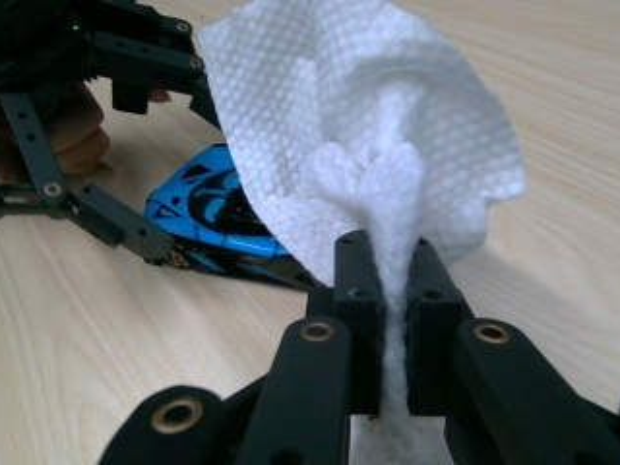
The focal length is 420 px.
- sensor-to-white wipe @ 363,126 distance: 4.5 inches.
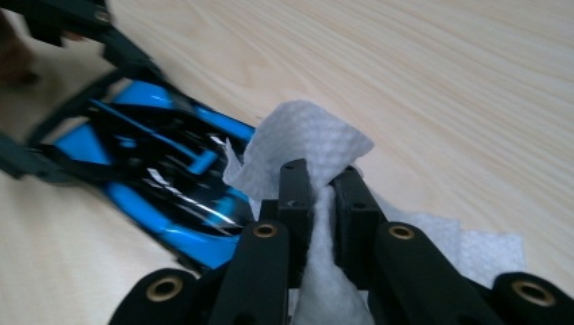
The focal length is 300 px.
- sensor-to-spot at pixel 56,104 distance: 7.6 inches.
